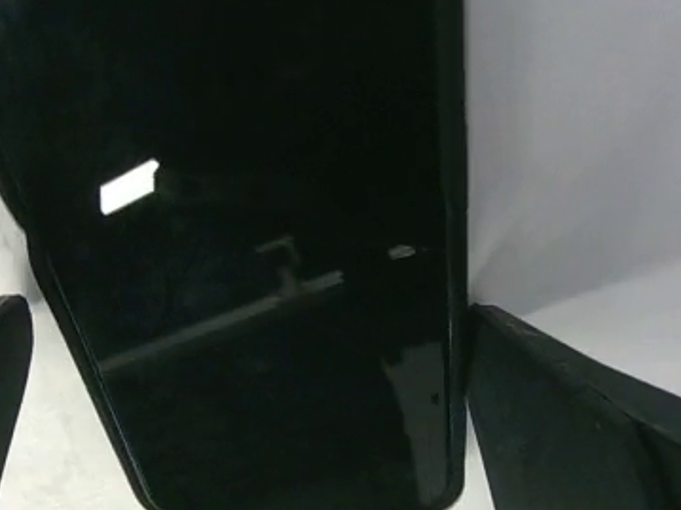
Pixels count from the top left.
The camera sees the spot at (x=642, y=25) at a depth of twelve centimetres.
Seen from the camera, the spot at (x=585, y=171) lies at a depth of fourteen centimetres.
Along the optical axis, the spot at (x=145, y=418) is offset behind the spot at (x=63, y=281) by two centimetres.
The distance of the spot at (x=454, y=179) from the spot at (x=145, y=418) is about eight centimetres.
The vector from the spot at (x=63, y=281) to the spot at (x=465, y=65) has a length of eight centimetres.
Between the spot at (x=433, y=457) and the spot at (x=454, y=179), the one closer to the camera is the spot at (x=454, y=179).
